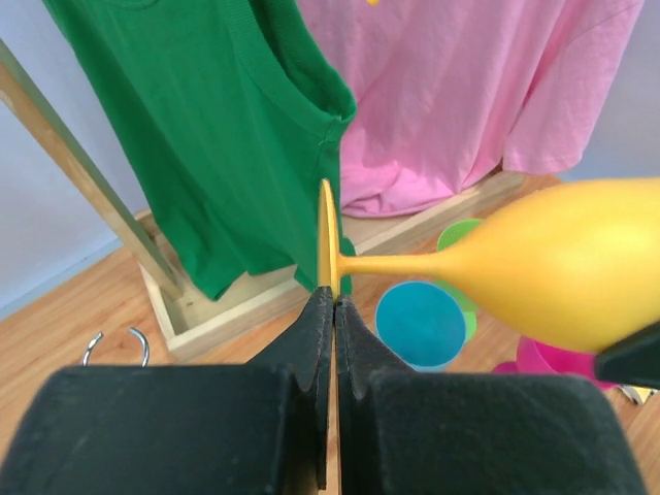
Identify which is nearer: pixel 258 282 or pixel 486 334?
pixel 486 334

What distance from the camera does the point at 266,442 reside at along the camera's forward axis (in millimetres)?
33

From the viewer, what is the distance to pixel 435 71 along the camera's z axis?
1.641 ft

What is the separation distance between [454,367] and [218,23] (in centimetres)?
44.3

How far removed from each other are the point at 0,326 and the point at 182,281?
26.2 cm

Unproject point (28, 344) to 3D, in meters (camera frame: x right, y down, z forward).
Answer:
(-0.423, 0.129, 0.546)

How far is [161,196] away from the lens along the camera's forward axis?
0.512 meters

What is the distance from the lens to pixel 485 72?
18.12 inches

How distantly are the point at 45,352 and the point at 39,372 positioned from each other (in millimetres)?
28

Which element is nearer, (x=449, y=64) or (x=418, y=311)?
(x=418, y=311)

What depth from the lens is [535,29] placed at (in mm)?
413

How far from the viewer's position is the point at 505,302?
167 mm

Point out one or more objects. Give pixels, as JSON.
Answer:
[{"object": "yellow wine glass", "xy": [548, 271]}]

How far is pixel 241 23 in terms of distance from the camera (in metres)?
0.248

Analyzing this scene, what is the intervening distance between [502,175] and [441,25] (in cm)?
24.3

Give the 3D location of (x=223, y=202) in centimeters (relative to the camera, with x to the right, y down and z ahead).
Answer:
(-13.6, -5.8, 48.4)

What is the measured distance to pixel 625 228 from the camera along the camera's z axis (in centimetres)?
15.4

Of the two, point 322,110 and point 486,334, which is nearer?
point 322,110
